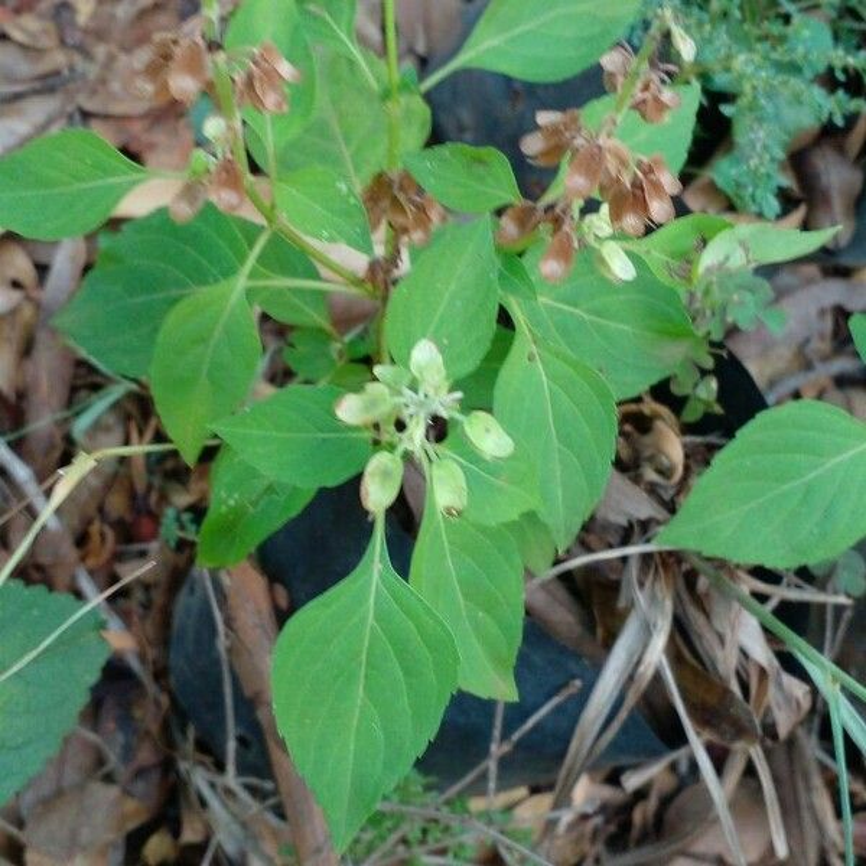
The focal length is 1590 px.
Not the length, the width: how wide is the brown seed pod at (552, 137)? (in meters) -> Maybe 0.008 metres.
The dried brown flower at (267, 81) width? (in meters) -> Approximately 0.009 metres.
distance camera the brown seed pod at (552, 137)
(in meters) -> Looks like 0.270 metres.
